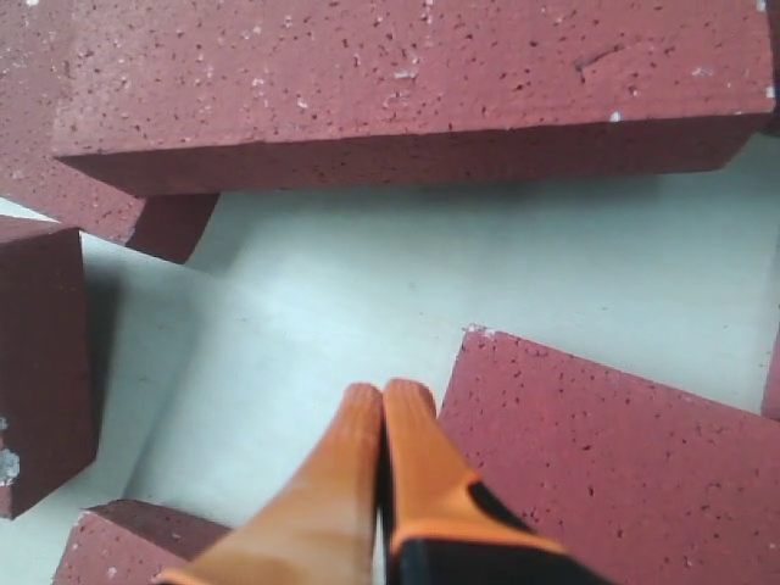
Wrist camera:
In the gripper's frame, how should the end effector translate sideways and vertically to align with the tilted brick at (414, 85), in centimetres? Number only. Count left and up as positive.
(-1.0, 5.9)
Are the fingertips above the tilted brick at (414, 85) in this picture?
no
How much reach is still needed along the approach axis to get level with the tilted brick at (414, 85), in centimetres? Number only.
9.8
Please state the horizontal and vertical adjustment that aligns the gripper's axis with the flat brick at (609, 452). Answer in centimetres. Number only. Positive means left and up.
(-7.6, -5.8)
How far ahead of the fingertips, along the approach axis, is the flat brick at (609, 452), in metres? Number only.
0.067
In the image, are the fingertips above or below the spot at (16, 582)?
above
